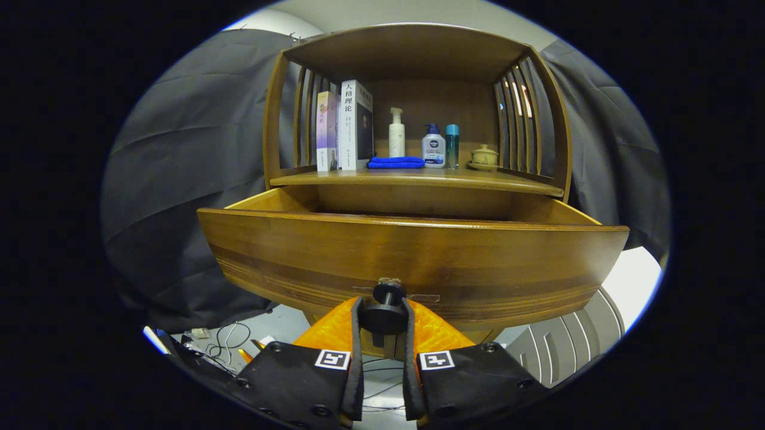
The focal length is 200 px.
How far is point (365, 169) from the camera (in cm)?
41.4
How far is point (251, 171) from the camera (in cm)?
69.9
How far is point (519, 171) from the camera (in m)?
0.382
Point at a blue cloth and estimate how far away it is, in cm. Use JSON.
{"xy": [399, 162], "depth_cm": 43.8}
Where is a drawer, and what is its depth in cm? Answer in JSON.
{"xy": [500, 255], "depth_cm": 13.1}
